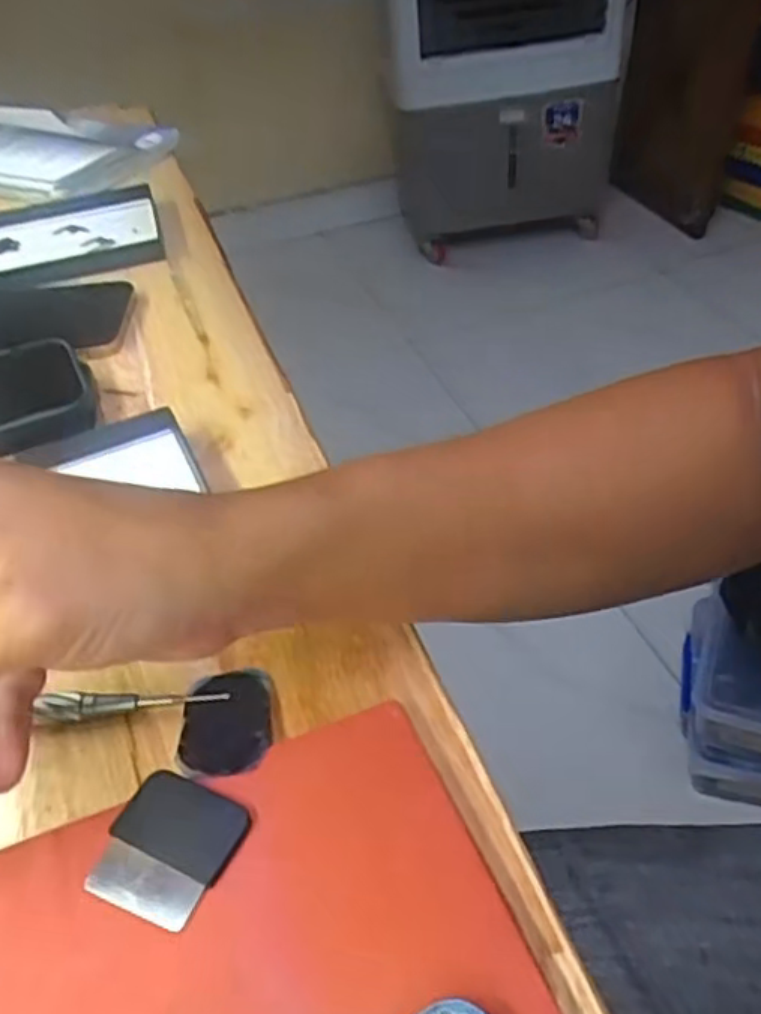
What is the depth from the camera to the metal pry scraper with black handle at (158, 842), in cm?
27.2
